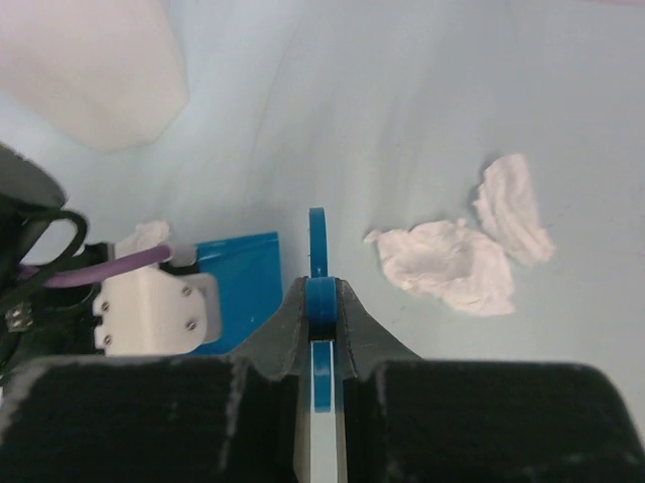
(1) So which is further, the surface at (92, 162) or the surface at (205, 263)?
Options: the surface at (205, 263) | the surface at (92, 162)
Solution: the surface at (92, 162)
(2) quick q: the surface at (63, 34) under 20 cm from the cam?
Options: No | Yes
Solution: No
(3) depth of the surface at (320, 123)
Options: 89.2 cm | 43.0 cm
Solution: 43.0 cm
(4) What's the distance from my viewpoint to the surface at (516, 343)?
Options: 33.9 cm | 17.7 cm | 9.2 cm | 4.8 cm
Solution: 33.9 cm
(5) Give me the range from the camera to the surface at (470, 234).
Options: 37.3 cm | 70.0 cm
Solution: 37.3 cm
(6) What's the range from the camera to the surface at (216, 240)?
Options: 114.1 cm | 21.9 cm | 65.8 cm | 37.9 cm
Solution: 37.9 cm
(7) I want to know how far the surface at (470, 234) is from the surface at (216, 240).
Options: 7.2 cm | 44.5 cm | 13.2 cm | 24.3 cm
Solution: 24.3 cm
